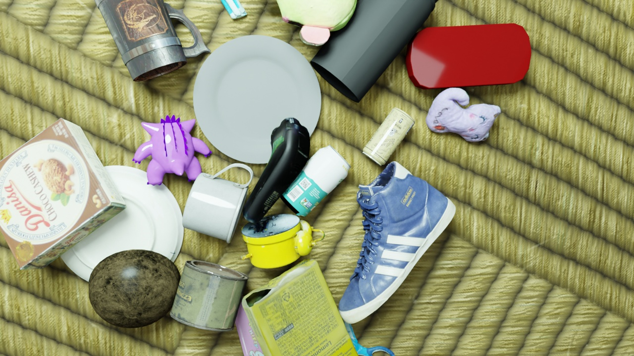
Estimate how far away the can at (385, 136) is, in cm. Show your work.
Edge pixels: (406, 112), (371, 159)
True size ~ 8.4 cm
Size in pixels = sqrt((406 - 371)**2 + (159 - 112)**2) = 59 px
Focal length ~ 450 px
Depth = focal length * true size / size in pixels = 450 * 8.4 / 59 = 64.1 cm
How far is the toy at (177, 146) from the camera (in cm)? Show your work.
Edge pixels: (134, 153), (211, 153)
True size ~ 10.5 cm
Size in pixels = 211 - 134 = 77 px
Depth = focal length * true size / size in pixels = 450 * 10.5 / 77 = 61.4 cm
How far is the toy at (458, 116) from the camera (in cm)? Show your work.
Edge pixels: (432, 103), (489, 130)
True size ~ 9.2 cm
Size in pixels = sqrt((489 - 432)**2 + (130 - 103)**2) = 63 px
Depth = focal length * true size / size in pixels = 450 * 9.2 / 63 = 65.7 cm
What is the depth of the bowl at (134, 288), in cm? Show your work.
Edge pixels: (88, 287), (177, 287)
True size ~ 12.2 cm
Size in pixels = 177 - 88 = 89 px
Depth = focal length * true size / size in pixels = 450 * 12.2 / 89 = 61.7 cm
